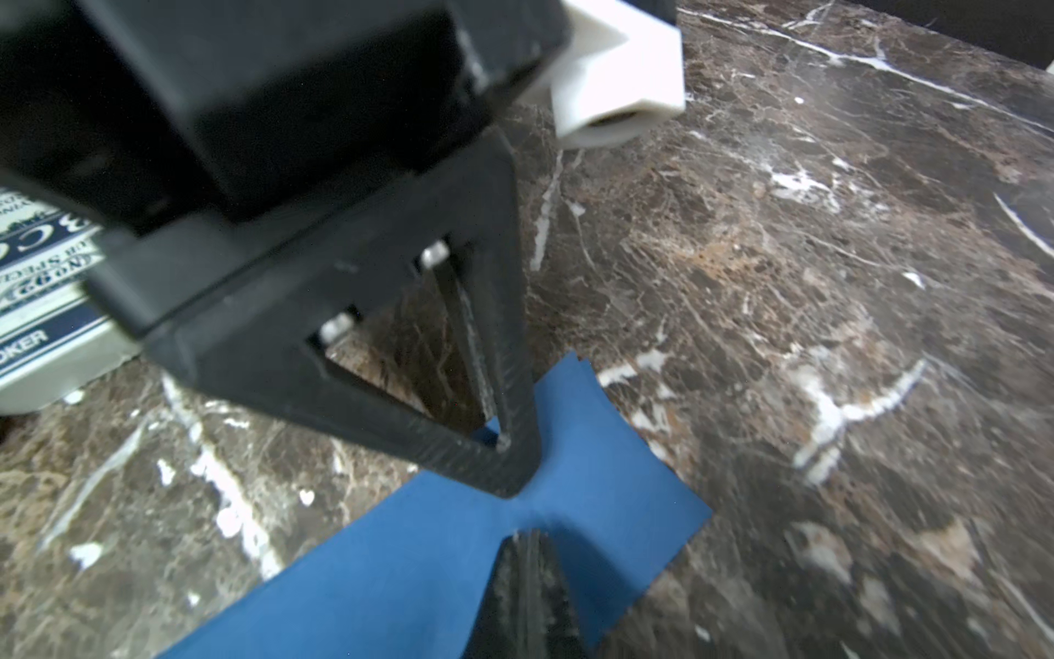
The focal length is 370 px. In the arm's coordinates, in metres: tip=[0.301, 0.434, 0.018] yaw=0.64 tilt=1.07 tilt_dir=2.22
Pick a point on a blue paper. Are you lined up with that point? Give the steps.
Blue paper: pixel (382, 596)
Spot straight below the gripper: (524, 553)
Error right in the picture ≈ -0.037 m
Error up in the picture ≈ -0.010 m
Picture right, in the arm's axes = (cos(yaw), sin(yaw)) = (cos(0.64), sin(0.64)) = (0.802, 0.597)
Picture up, in the arm's axes = (-sin(yaw), cos(yaw)) = (-0.597, 0.802)
Move = error right · picture right + error up · picture up = -0.037 · (0.802, 0.597) + (-0.010) · (-0.597, 0.802) = (-0.024, -0.030) m
Target = tip + move = (0.301, 0.434) + (-0.024, -0.030) = (0.277, 0.404) m
Length of the move = √((-0.024)² + (-0.030)²) = 0.038 m
Lined up (within 0.02 m)? 0.038 ≥ 0.02, so no
